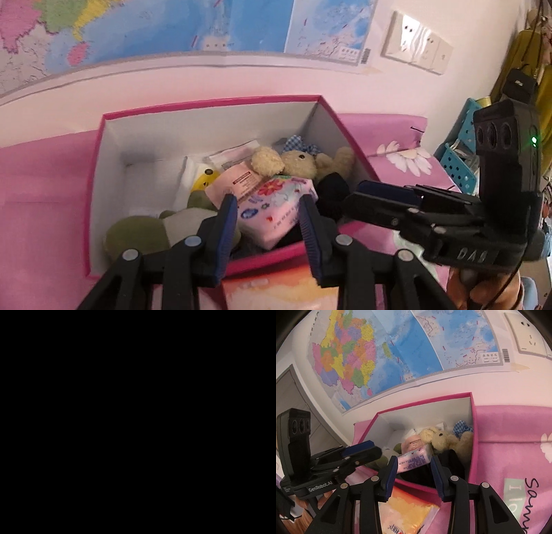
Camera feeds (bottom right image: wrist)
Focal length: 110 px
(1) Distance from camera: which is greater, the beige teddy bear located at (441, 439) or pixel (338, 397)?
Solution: pixel (338, 397)
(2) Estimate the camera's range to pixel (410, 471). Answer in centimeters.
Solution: around 16.5 cm
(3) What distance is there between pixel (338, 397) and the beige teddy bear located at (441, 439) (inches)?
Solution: around 24.7 in
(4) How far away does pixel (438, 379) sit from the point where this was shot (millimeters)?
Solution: around 216 mm
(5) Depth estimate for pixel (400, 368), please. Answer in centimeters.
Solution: around 23.0 cm
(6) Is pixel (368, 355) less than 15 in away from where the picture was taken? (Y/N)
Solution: Y
